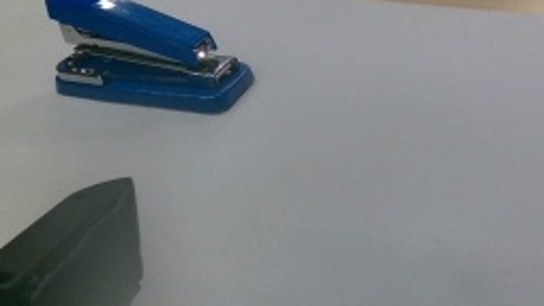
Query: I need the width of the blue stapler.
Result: 56 millimeters
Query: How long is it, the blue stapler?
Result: 124 millimeters
